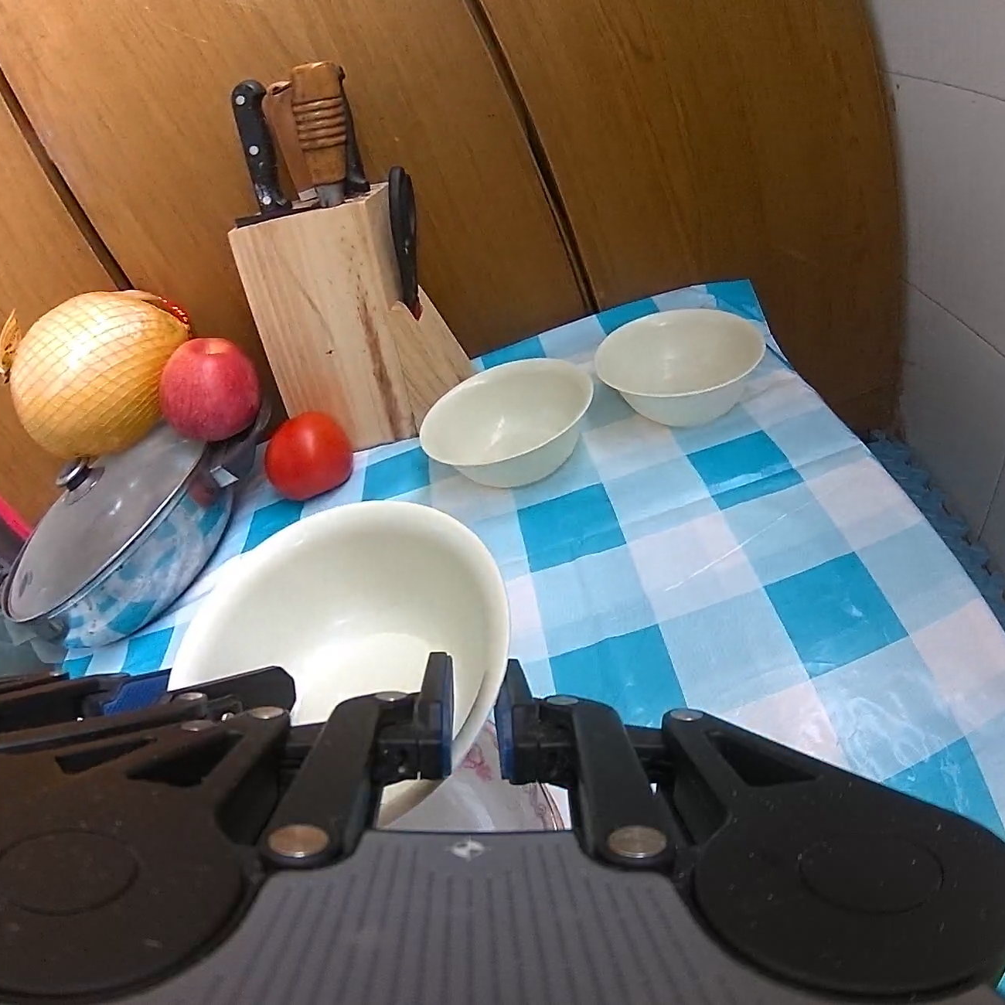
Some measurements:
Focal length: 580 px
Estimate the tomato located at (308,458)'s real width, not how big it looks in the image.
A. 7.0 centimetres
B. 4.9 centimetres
A
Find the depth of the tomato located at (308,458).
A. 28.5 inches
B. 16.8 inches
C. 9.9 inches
B
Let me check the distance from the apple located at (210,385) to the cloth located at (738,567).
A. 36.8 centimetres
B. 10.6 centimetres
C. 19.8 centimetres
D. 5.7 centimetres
A
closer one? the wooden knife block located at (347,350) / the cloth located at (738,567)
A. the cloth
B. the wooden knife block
A
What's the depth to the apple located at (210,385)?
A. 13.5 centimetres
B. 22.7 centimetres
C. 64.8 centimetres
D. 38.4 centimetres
D
